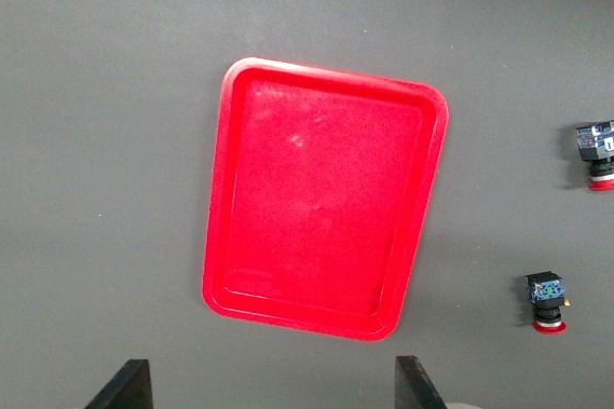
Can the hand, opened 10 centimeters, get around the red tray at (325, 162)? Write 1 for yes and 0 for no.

0

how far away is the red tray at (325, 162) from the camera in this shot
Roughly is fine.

Estimated at 0.53 meters.

